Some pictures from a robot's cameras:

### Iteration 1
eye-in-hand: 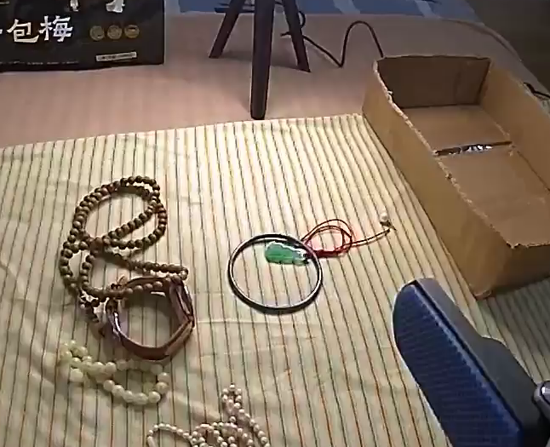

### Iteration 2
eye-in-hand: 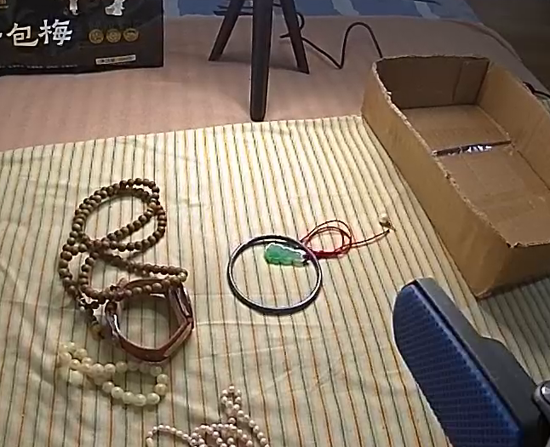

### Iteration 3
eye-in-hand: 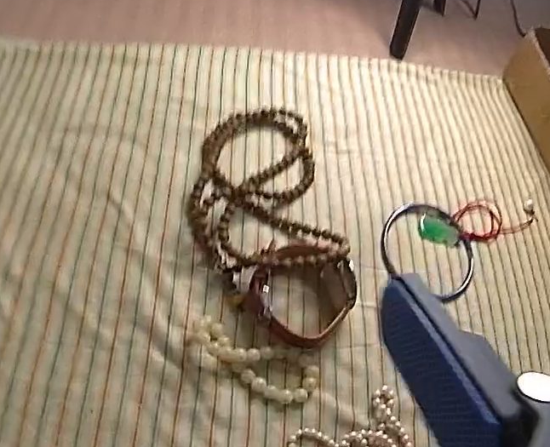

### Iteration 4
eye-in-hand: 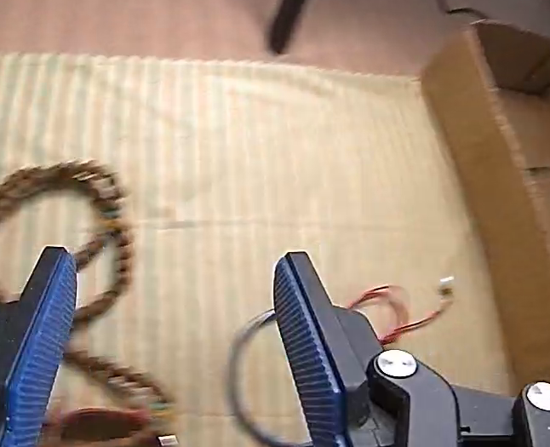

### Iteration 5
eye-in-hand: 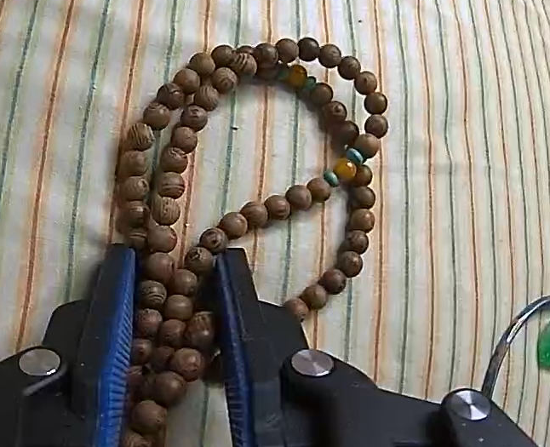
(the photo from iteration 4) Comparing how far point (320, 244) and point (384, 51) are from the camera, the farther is point (384, 51).
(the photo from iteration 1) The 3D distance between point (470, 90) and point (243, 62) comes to 276 mm.
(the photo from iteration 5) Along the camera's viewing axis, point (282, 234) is 136 mm out.
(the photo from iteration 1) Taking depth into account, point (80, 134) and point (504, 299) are 414 mm apart.
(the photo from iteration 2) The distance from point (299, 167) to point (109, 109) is 207 mm.
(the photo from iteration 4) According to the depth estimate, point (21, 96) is 238 mm from the camera.
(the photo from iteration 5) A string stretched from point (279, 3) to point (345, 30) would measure 23 mm.
